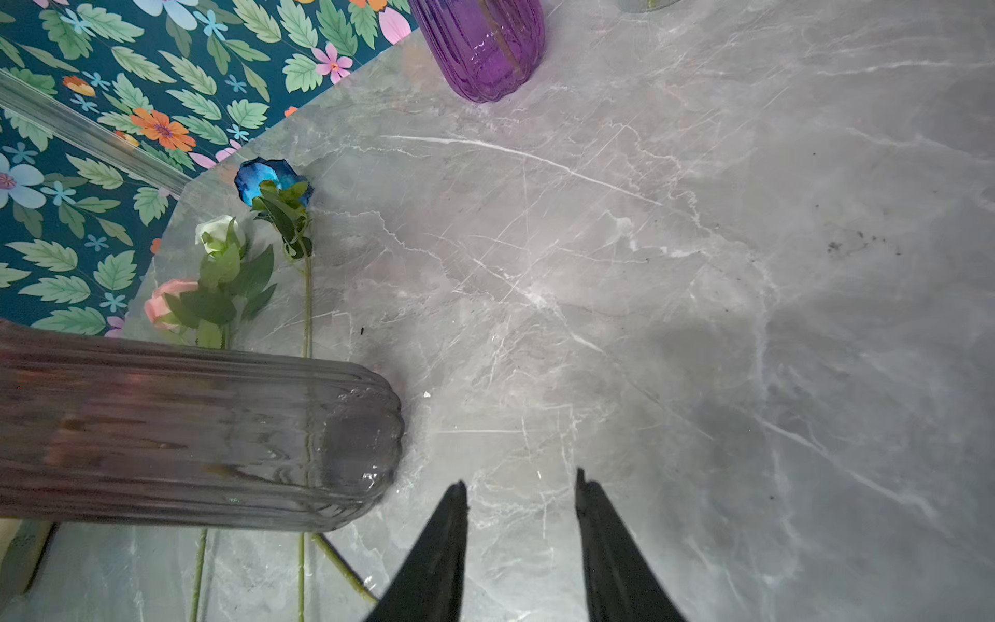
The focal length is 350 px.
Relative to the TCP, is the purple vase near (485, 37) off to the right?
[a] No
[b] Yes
[a] No
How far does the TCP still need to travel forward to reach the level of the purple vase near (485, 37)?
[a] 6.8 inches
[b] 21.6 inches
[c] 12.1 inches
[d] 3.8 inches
[c] 12.1 inches
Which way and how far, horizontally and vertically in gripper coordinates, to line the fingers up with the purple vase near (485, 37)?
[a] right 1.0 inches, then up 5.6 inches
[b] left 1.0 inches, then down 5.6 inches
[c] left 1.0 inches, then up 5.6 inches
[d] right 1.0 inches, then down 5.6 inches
[c] left 1.0 inches, then up 5.6 inches
